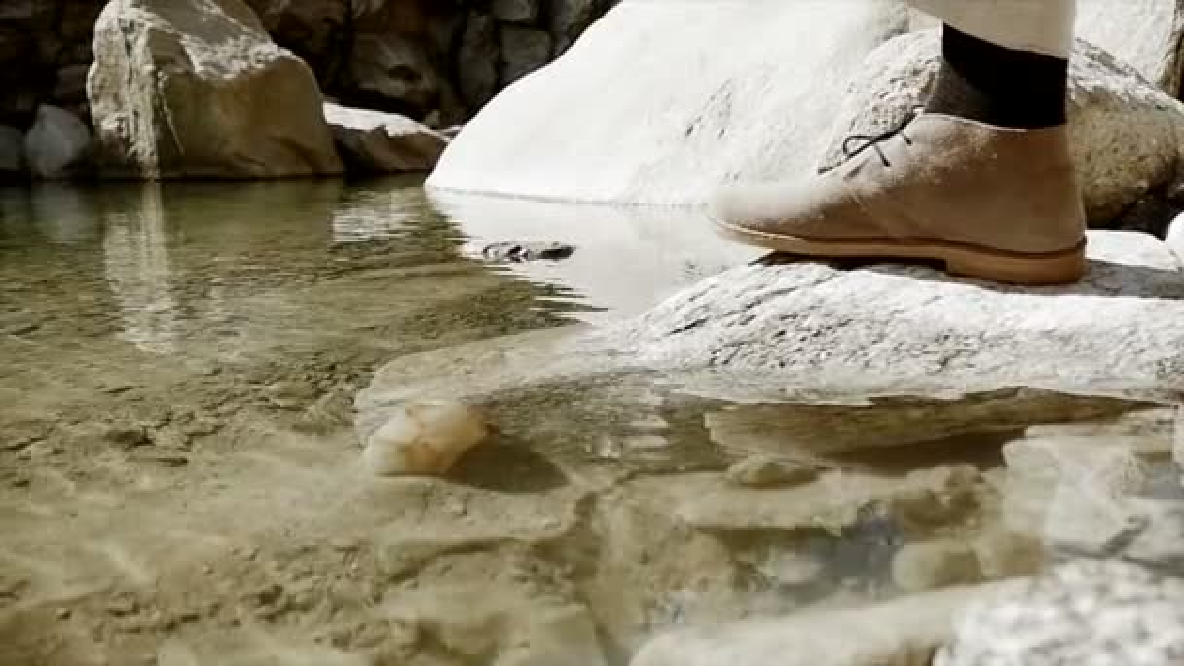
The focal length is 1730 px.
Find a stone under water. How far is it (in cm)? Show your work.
Location: (425, 439)
Edge pixels: (365, 456), (483, 421)
Apparent size = √((483 − 365)² + (456 − 421)²) = 123 px
Physical size ≈ 8.4 cm
Distance = focal length × physical size ÷ apparent size = 1730 × 8.4 ÷ 123 = 118.1 cm
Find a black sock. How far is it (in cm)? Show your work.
Location: (998, 82)
Edge pixels: (939, 71), (1064, 98)
Apparent size = √((1064 − 939)² + (98 − 71)²) = 128 px
Physical size ≈ 10.0 cm
Distance = focal length × physical size ÷ apparent size = 1730 × 10.0 ÷ 128 = 135.2 cm
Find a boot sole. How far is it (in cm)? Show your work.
Location: (929, 252)
Edge pixels: (715, 224), (1081, 271)
Apparent size = √((1081 − 715)² + (271 − 224)²) = 369 px
Physical size ≈ 29.8 cm
Distance = focal length × physical size ÷ apparent size = 1730 × 29.8 ÷ 369 = 139.7 cm
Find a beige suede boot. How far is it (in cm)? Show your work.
Location: (931, 203)
Edge pixels: (713, 207), (1079, 199)
Apparent size = √((1079 − 713)² + (207 − 199)²) = 366 px
Physical size ≈ 29.4 cm
Distance = focal length × physical size ÷ apparent size = 1730 × 29.4 ÷ 366 = 139.0 cm
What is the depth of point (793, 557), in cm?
102.1
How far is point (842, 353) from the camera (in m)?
1.37
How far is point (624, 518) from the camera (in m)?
1.08
